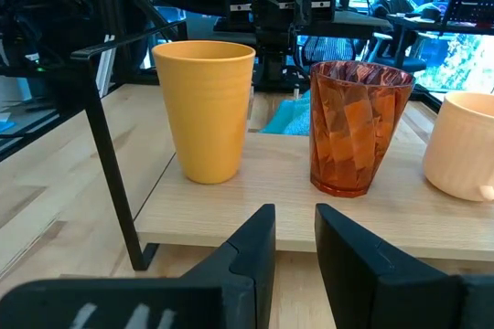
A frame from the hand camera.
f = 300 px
The amber-brown cup at (361,90): how wide? A rough figure will do.
Answer:
71 mm
How long would the amber-brown cup at (361,90) be if I held it up to a ruler? A rough figure will do.
Answer:
130 mm
What is the distance between the amber-brown cup at (361,90) and the teal cloth at (290,120), measured point to point? A rough figure will do.
Answer:
270 mm
hey which is further back, the teal cloth at (290,120) or the amber-brown cup at (361,90)
Answer:
the teal cloth
